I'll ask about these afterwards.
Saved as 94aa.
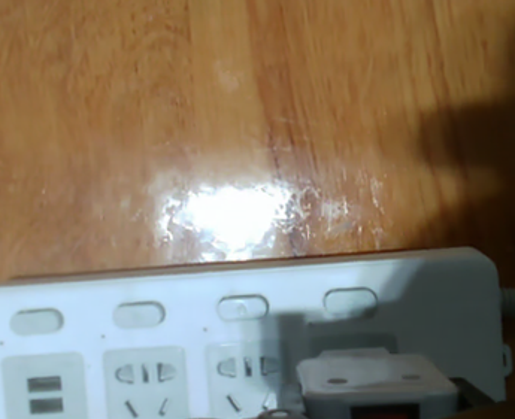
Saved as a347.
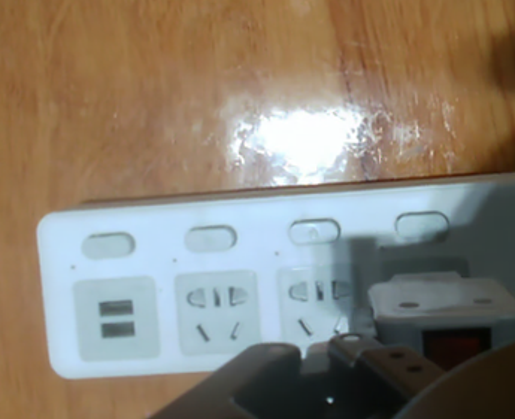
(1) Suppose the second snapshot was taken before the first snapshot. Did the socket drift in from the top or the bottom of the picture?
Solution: the top
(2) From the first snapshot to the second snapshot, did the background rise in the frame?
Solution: yes
